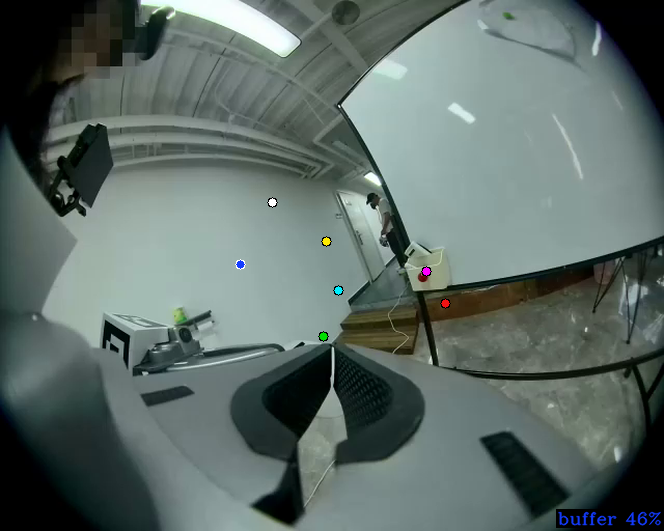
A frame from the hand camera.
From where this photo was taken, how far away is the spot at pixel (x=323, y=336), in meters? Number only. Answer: 1.80
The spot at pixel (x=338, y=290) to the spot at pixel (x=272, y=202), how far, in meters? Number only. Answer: 1.49
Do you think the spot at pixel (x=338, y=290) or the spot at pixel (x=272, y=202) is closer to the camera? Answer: spot at pixel (x=272, y=202)
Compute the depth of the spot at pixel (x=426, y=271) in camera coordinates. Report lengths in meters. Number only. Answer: 0.43
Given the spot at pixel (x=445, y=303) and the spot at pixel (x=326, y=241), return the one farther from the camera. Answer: spot at pixel (x=326, y=241)
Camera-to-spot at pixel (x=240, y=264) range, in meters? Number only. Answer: 1.30
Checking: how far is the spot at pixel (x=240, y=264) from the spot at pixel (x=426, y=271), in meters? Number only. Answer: 1.42
